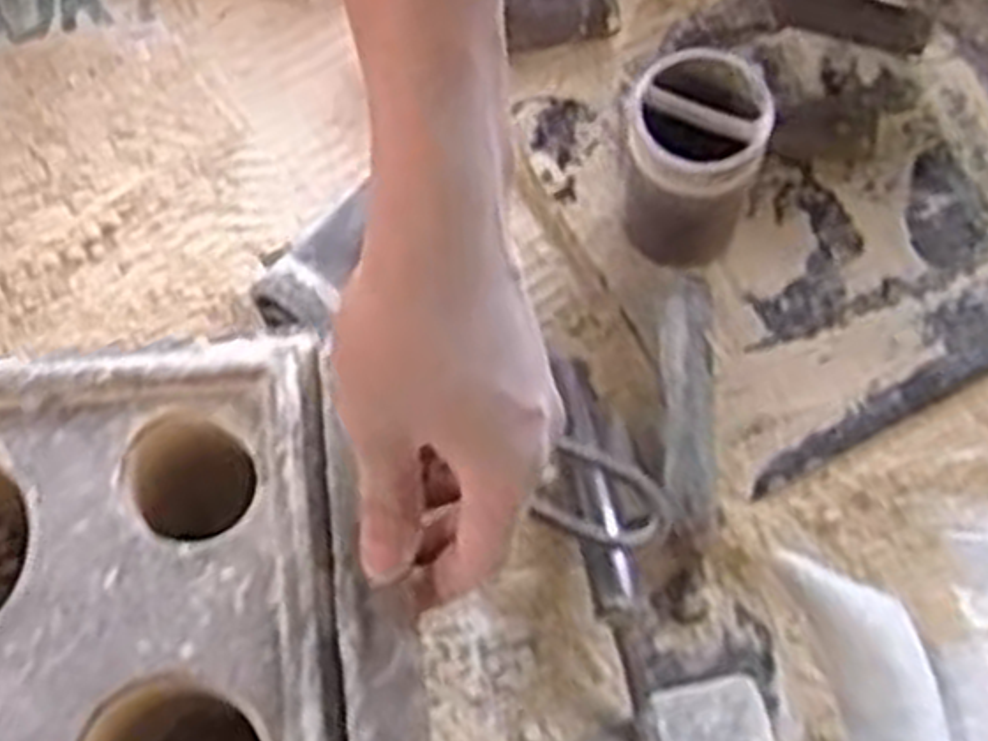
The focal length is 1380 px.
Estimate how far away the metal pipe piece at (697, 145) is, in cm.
64.5
